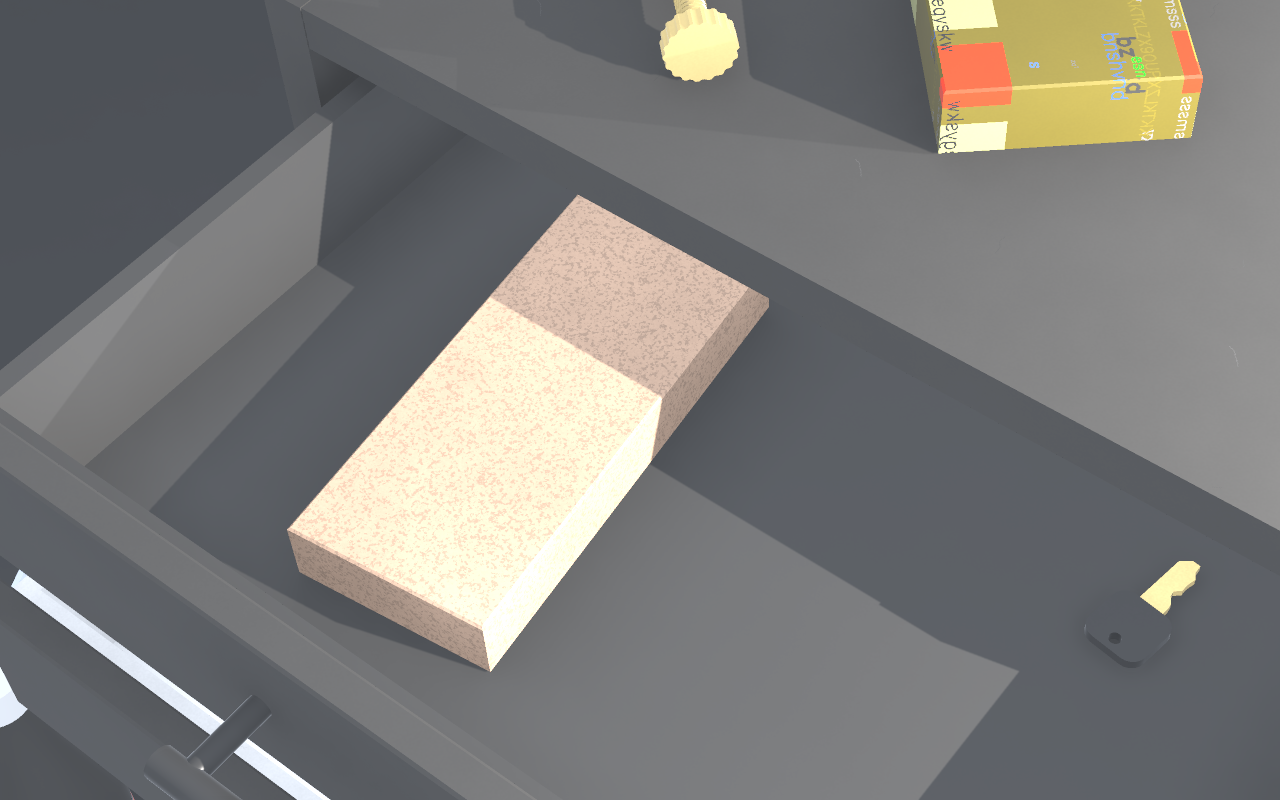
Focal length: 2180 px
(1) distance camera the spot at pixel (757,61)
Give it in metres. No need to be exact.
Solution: 0.69 metres
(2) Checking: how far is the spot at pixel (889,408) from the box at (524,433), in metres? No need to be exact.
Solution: 0.12 metres
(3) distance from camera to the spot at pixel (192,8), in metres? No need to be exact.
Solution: 1.41 metres
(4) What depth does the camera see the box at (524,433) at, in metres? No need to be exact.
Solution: 0.67 metres
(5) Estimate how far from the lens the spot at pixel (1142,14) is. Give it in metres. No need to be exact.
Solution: 0.66 metres
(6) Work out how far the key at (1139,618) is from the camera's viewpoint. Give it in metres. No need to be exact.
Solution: 0.65 metres
